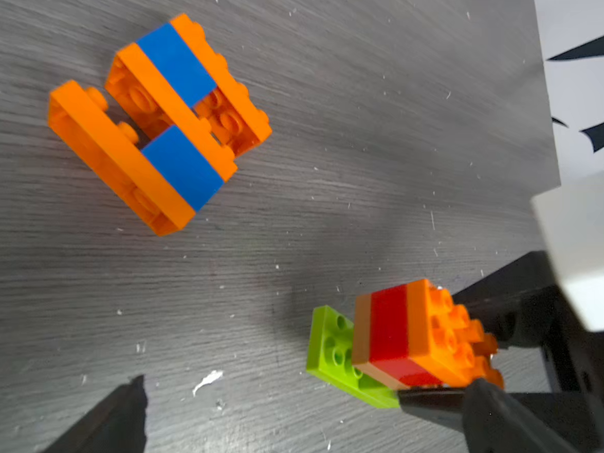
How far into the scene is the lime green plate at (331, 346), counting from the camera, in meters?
0.165 m
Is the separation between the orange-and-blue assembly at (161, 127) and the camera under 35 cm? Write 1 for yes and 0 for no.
1
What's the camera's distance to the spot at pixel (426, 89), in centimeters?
33.7 cm
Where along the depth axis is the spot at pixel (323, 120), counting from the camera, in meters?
0.244 m
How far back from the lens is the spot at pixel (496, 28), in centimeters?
47.9 cm
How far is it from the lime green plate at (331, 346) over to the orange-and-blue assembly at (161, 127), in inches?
4.8 in
